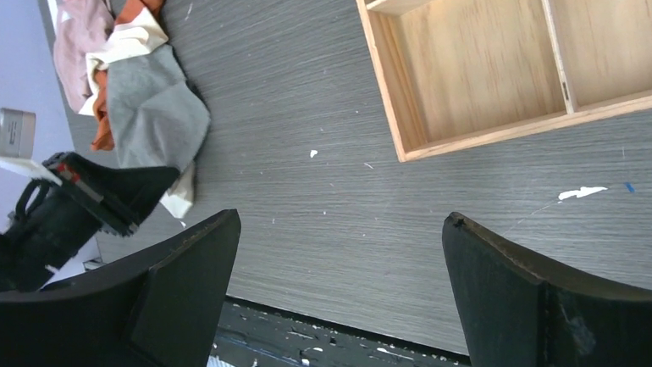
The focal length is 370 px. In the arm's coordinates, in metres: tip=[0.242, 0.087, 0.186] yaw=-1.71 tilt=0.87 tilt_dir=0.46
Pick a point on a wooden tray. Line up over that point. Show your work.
Wooden tray: pixel (522, 48)
Spot straight below the gripper: (462, 160)
Gap right in the image ≈ 0.039 m
Gap up in the image ≈ 0.082 m
Image right, in the arm's axes = (cos(yaw), sin(yaw)) = (cos(-1.71), sin(-1.71)) = (-0.139, -0.990)
Image up, in the arm's axes = (-sin(yaw), cos(yaw)) = (0.990, -0.139)
Move = gap right · image right + gap up · image up = 0.039 · (-0.139, -0.990) + 0.082 · (0.990, -0.139) = (0.076, -0.050) m
Goal = tip + move = (0.242, 0.087) + (0.076, -0.050) = (0.318, 0.037) m
Length of the move = √(0.076² + (-0.050)²) = 0.091 m
Lined up to begin with (within 0.02 m)? 0.091 ≥ 0.02, so no
